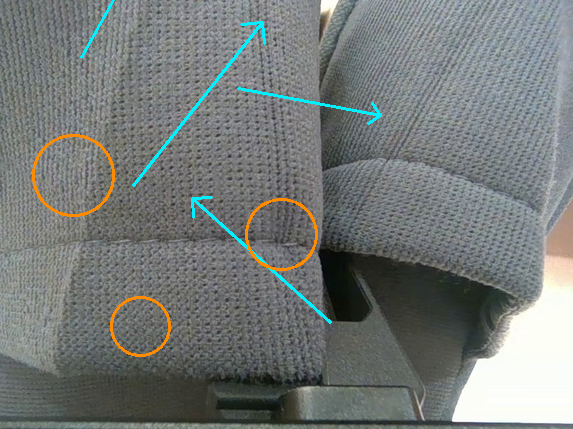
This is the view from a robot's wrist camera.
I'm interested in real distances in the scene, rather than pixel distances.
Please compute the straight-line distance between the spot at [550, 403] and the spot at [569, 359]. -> 141 mm.
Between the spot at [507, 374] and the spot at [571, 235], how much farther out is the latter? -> 346 mm.
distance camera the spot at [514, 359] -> 898 mm.
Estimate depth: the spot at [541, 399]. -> 846 mm.
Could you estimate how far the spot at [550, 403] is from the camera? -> 847 mm.
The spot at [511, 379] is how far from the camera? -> 865 mm.
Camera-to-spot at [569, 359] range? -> 928 mm.
